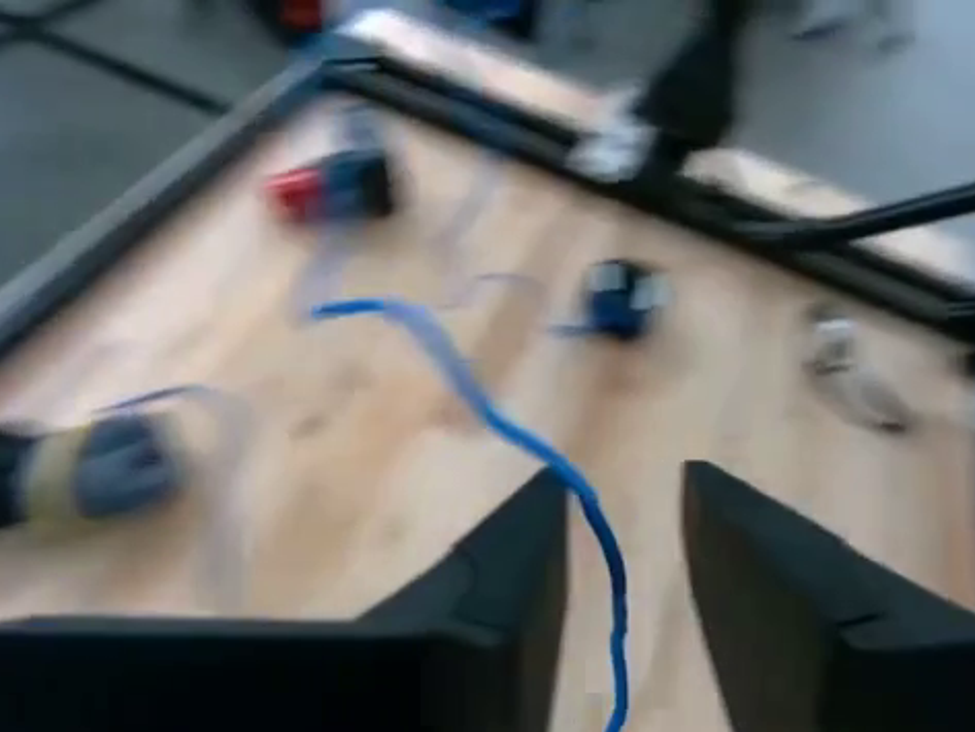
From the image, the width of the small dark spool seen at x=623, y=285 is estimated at 7cm.
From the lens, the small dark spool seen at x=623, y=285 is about 56cm away.
